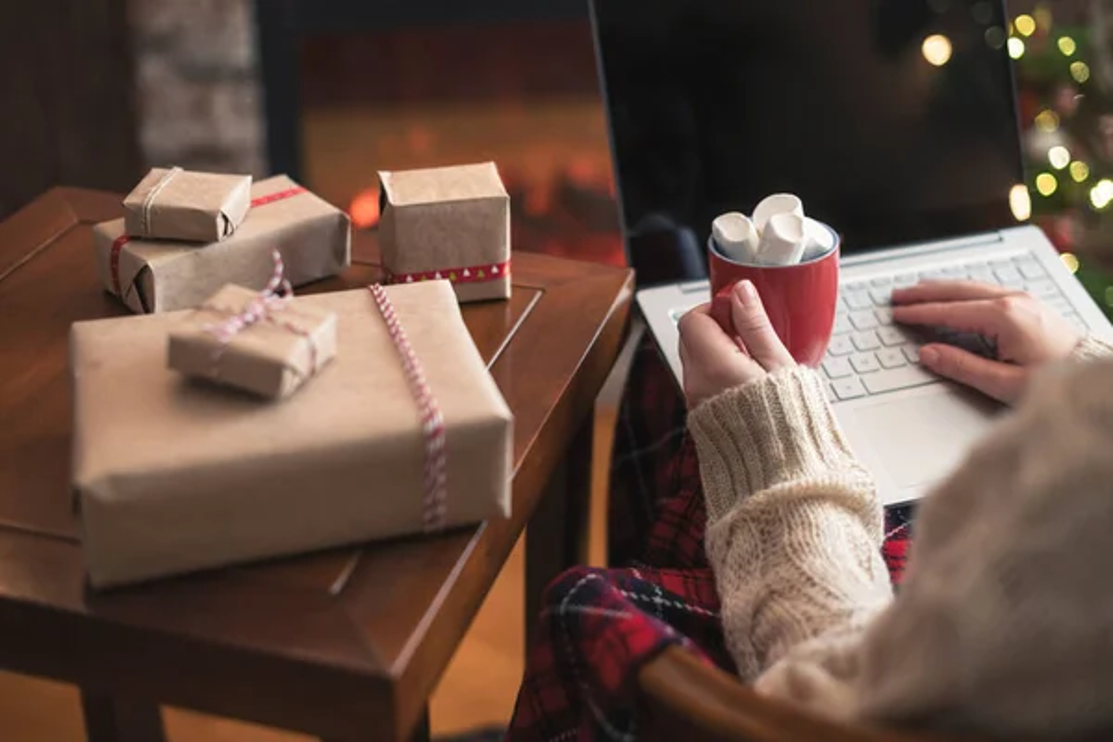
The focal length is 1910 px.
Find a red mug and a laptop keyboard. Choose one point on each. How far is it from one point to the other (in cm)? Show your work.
Red mug: at (785, 297), depth ≈ 128.9 cm
Laptop keyboard: at (893, 344), depth ≈ 140.3 cm
Difference in the image plane ≈ 9.7 cm
Depth difference = 140.3 − 128.9 = 11.4 cm
Total distance = √(difference in the image plane² + depth difference²) = √(9.7² + 11.4²) = 15.0 cm
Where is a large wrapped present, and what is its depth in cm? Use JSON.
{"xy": [290, 449], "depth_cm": 106.0}
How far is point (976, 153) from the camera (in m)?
1.522
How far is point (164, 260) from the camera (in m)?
1.273
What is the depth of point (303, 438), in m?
1.065
